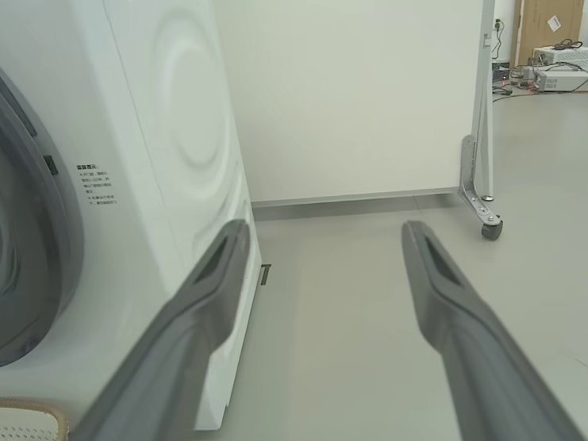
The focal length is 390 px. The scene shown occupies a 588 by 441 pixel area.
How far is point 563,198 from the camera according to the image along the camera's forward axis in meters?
1.110

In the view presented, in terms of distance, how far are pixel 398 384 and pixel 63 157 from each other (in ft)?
1.931

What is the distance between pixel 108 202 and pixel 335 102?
70.8 centimetres

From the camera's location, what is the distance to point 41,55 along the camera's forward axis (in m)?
0.336

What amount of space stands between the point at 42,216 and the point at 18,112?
9.6cm

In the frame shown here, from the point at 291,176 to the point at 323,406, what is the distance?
63.3 centimetres

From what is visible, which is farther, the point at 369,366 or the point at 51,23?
the point at 369,366

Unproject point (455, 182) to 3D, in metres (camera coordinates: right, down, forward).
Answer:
(0.454, -0.110, 1.082)

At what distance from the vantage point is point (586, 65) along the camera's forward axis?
2.356 meters

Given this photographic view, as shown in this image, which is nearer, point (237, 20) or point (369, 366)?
point (369, 366)

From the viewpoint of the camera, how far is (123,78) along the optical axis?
0.394 metres

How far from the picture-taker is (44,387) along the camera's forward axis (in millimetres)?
551

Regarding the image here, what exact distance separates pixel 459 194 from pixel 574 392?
24.46 inches

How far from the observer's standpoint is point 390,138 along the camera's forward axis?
1.024 meters

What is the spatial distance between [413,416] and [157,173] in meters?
0.518

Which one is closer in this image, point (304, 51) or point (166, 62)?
point (166, 62)

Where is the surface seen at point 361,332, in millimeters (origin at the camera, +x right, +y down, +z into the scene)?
(131, 221, 762)

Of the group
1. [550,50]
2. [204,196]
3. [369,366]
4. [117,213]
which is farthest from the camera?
[550,50]

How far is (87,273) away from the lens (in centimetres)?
44.8

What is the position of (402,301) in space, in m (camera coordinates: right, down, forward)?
(0.231, 0.171, 0.823)

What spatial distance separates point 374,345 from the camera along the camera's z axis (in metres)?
0.729

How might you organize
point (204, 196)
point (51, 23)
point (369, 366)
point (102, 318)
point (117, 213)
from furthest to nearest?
point (369, 366) → point (204, 196) → point (102, 318) → point (117, 213) → point (51, 23)

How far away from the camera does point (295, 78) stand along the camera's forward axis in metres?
0.957
